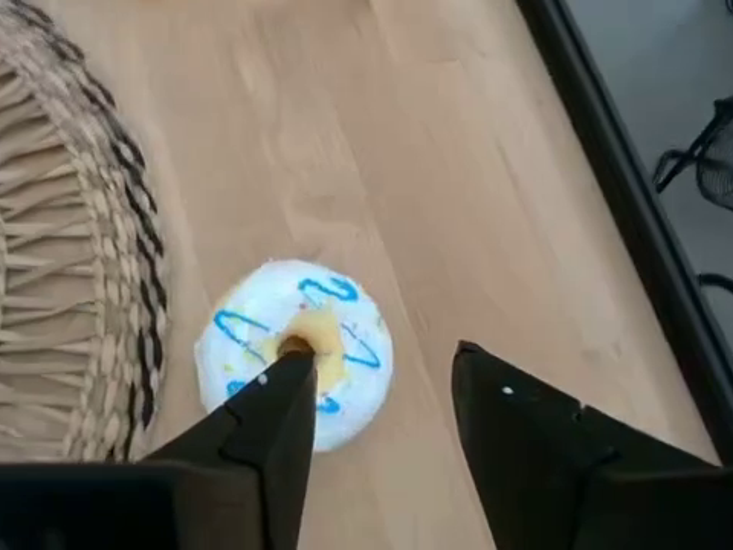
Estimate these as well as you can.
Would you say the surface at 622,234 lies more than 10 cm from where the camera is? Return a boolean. true
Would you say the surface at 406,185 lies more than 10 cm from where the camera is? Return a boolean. true
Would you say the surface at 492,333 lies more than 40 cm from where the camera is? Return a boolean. false
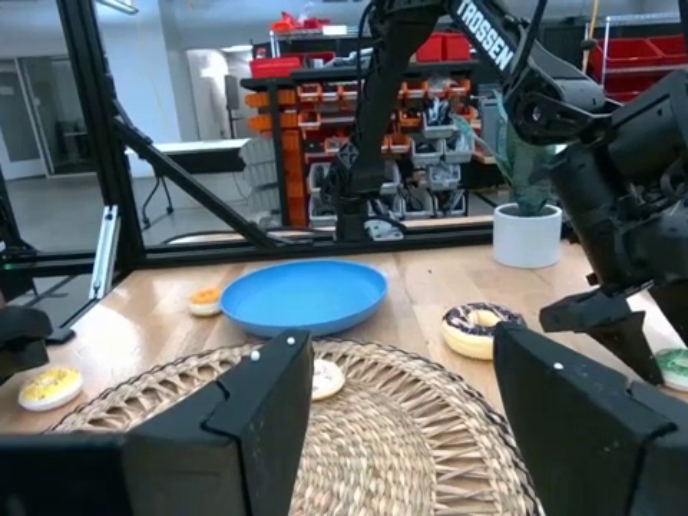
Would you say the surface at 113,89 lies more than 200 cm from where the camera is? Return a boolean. false
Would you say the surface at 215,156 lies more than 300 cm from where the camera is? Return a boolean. true
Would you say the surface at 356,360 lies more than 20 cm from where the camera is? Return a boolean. true
